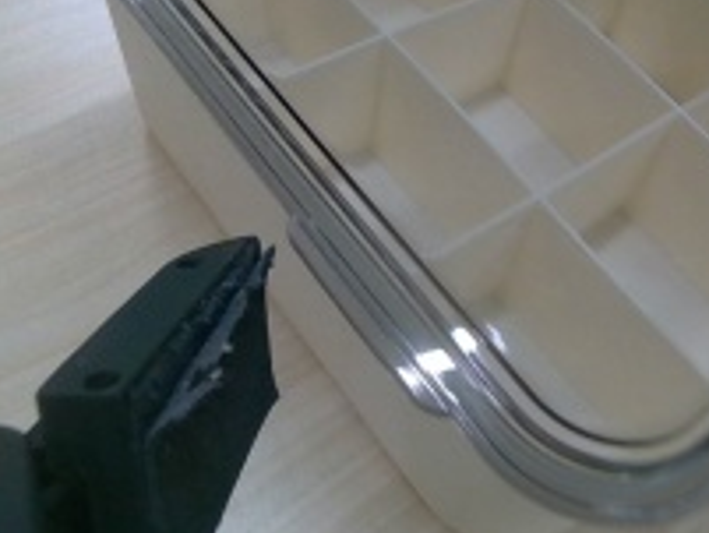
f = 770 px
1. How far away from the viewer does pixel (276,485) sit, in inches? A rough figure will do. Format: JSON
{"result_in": 8}
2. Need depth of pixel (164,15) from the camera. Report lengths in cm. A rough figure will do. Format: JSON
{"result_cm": 16}
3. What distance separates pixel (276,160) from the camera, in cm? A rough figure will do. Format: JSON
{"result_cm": 14}
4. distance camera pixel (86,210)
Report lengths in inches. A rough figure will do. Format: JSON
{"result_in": 9}
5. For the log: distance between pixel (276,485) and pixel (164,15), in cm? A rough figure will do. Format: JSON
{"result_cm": 11}
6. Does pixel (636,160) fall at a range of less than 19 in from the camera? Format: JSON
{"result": true}
